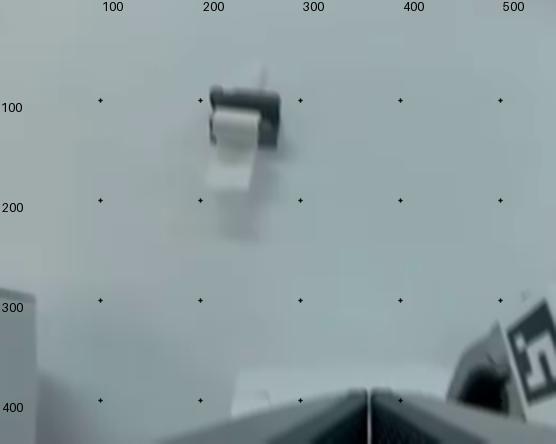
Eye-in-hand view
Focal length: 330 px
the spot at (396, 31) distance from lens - 919 millimeters
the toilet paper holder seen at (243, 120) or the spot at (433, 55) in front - The toilet paper holder seen at (243, 120)
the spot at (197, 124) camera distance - 843 millimeters
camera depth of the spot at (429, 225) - 774 millimeters
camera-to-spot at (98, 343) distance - 724 millimeters
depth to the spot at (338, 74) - 878 millimeters
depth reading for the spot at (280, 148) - 827 millimeters
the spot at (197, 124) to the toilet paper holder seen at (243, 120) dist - 168 millimeters
